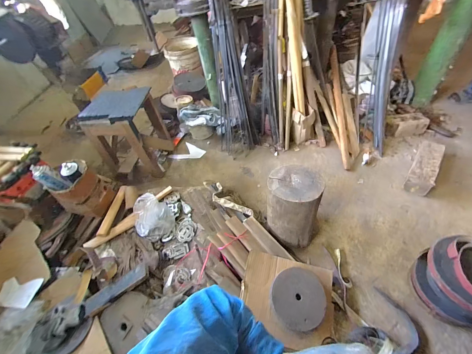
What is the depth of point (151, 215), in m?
0.92
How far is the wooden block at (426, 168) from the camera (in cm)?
109.8
